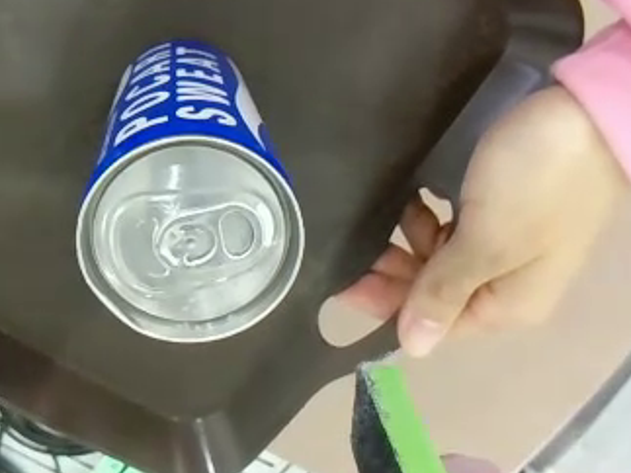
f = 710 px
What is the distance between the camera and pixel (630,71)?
22.8 cm.

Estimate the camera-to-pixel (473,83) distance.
29.6 cm.

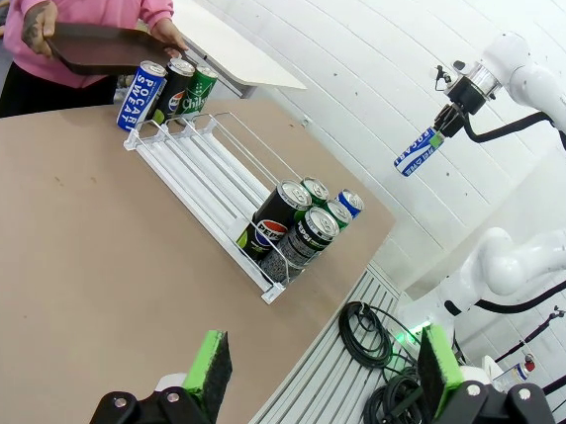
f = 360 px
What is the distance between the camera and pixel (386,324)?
93.4 cm.

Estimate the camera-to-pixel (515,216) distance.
163.1 cm.

